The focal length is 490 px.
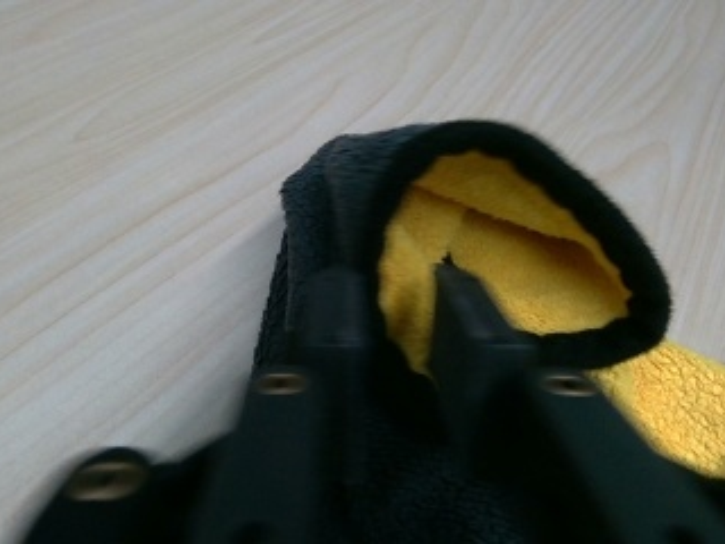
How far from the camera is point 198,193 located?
0.18 m

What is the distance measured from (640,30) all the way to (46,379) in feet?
1.20

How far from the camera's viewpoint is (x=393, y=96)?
23.5 cm

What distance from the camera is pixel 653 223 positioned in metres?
0.21

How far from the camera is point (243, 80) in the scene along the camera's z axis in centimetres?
22.5

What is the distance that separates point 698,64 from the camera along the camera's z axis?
29.8 centimetres

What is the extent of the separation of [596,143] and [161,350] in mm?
213

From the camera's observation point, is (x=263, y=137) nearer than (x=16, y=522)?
No

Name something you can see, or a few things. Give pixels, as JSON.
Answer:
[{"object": "cloth", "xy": [540, 261]}]

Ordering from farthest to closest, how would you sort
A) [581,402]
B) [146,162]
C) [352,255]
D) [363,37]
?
[363,37] > [146,162] > [352,255] > [581,402]

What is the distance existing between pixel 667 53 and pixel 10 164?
0.35m

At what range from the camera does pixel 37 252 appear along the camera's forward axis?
160mm

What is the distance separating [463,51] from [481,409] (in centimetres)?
23.7

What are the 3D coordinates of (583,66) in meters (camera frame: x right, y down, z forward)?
(0.123, -0.115, 0.276)

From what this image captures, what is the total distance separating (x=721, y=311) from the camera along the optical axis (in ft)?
0.63

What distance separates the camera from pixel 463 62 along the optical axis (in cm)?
26.0

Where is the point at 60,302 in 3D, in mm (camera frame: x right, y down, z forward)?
(-95, 10, 152)

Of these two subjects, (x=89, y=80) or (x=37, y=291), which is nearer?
(x=37, y=291)
